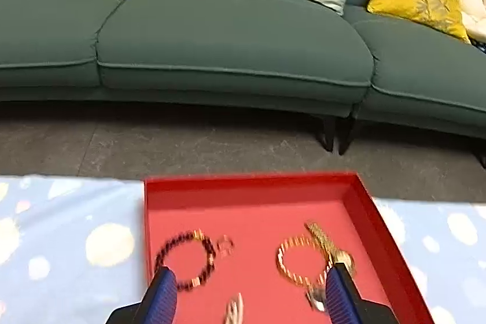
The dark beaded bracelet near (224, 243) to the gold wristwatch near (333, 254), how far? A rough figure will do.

Around 12 cm.

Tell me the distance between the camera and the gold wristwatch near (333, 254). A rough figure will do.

Around 37 cm.

